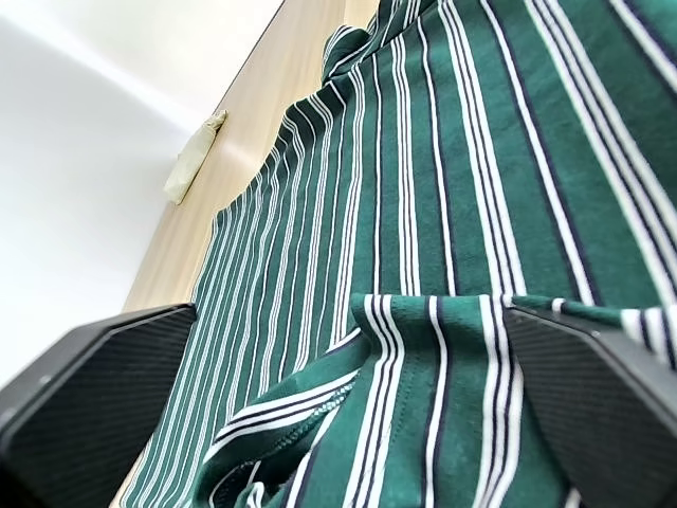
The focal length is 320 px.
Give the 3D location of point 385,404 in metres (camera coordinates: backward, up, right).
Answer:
(-0.114, -0.046, 0.015)

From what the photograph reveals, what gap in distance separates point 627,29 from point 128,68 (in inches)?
41.13

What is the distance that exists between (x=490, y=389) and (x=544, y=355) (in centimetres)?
3.2

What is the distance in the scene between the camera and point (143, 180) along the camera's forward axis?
2.590 ft

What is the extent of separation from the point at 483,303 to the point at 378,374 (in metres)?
0.047

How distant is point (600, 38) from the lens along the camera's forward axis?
114 millimetres

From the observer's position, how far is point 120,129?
0.781m

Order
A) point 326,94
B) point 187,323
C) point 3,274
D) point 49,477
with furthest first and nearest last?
1. point 3,274
2. point 326,94
3. point 187,323
4. point 49,477

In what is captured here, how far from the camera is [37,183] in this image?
2.146 ft

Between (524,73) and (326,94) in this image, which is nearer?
(524,73)

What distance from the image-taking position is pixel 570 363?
6.2 centimetres

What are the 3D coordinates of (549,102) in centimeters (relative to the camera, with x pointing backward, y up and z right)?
(-12.3, 6.7, 7.9)

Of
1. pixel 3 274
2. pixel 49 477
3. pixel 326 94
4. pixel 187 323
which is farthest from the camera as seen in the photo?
pixel 3 274

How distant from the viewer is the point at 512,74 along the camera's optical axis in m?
0.141

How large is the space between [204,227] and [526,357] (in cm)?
46.7

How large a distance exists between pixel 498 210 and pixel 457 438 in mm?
82

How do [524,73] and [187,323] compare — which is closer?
[187,323]

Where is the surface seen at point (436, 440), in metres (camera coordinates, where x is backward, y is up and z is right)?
(-0.100, -0.052, 0.029)

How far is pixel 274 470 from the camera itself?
13.1 centimetres

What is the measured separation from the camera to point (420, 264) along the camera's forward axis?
0.139 meters

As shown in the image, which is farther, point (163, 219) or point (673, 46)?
point (163, 219)

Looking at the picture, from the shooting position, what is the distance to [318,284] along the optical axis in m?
0.195
